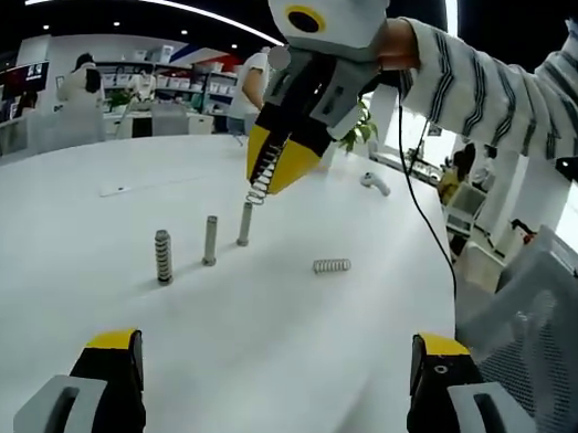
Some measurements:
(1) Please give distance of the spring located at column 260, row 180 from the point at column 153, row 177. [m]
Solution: 0.39
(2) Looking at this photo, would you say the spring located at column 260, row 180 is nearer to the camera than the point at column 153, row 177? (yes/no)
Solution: yes
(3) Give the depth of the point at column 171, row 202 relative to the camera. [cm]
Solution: 37
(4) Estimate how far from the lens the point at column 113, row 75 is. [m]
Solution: 3.34
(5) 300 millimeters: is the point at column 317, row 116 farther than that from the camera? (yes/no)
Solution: no
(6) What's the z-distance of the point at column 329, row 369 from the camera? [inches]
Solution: 7
